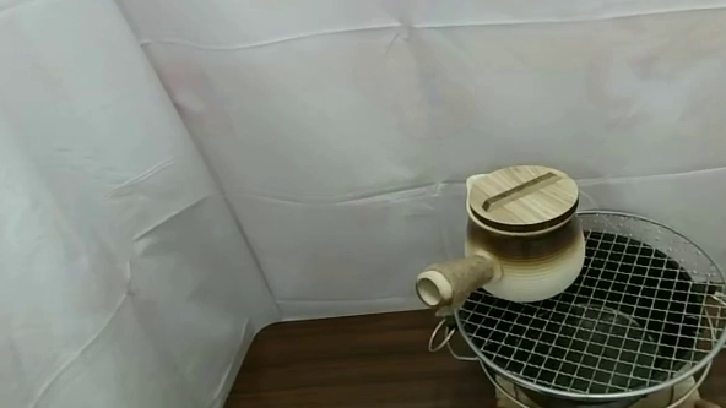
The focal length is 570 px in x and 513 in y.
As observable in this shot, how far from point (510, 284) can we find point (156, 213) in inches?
14.13

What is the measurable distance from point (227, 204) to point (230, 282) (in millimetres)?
134

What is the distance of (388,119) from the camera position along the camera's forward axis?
58.5cm

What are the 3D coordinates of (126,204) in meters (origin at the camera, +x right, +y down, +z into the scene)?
(-0.219, 0.000, 0.601)

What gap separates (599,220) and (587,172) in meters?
0.07

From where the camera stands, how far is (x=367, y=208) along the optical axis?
2.212 ft

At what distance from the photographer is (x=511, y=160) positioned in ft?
1.91

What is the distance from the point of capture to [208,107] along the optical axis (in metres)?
0.61

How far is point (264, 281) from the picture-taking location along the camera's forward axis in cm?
80.4

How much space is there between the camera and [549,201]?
1.541ft

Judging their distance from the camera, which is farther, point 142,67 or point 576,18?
point 142,67

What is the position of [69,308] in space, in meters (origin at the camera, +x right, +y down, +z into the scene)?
(-0.225, 0.091, 0.506)

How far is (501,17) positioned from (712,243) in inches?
16.10

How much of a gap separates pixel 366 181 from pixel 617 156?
0.28m

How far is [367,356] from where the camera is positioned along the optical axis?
2.418 ft

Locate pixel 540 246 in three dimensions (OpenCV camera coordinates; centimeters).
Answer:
(16.1, 4.3, 50.0)

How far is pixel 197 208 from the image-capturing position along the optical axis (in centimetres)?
66.2

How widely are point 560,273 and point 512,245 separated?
0.193 ft

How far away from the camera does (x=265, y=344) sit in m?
0.82
